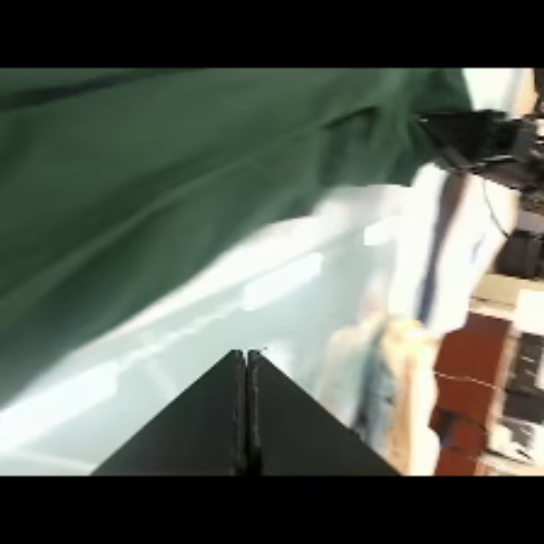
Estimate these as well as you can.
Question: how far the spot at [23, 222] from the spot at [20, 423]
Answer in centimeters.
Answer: 9.6

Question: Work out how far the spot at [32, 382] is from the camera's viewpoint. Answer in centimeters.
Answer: 26.9

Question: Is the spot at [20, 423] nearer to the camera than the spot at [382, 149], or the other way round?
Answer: spot at [20, 423]

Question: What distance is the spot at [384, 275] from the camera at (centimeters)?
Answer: 81.0

